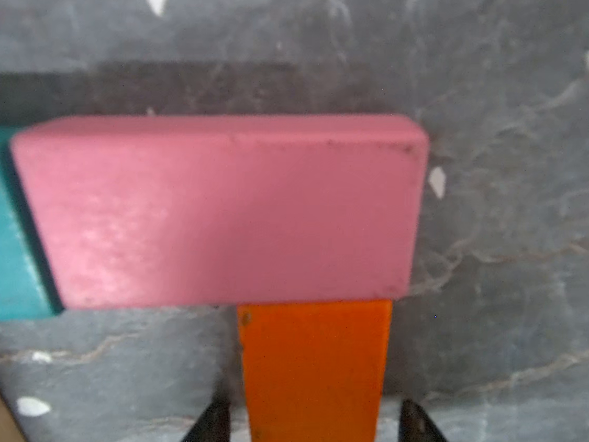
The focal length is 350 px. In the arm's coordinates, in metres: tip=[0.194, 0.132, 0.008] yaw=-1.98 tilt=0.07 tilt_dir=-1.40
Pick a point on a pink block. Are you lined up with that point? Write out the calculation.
Pink block: pixel (221, 212)
Where the gripper would land: (325, 418)
Error right in the picture ~ -0.018 m
Error up in the picture ~ 0.063 m
Picture right, in the arm's axes = (cos(yaw), sin(yaw)) = (cos(-1.98), sin(-1.98)) = (-0.398, -0.917)
Picture up, in the arm's axes = (-sin(yaw), cos(yaw)) = (0.917, -0.398)
Move = error right * picture right + error up * picture up = -0.018 * (-0.398, -0.917) + 0.063 * (0.917, -0.398) = (0.065, -0.009) m
Target = tip + move = (0.194, 0.132) + (0.065, -0.009) = (0.259, 0.123) m
Length of the move = sqrt(0.065**2 + (-0.009)**2) = 0.066 m
Lined up (within 0.02 m)? 0.066 >= 0.02, so no
